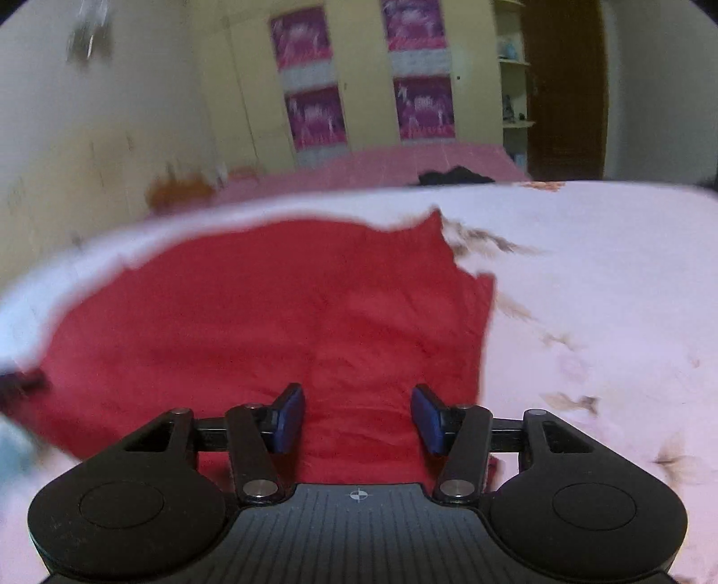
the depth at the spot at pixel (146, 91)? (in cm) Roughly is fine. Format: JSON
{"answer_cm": 131}
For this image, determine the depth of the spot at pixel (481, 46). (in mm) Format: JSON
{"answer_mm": 1558}
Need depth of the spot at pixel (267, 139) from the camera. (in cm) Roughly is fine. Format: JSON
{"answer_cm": 217}
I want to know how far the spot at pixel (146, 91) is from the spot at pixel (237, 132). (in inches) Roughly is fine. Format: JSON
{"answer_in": 34}
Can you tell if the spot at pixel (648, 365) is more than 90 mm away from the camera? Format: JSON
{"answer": true}
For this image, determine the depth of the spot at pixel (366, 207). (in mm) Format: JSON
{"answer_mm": 482}
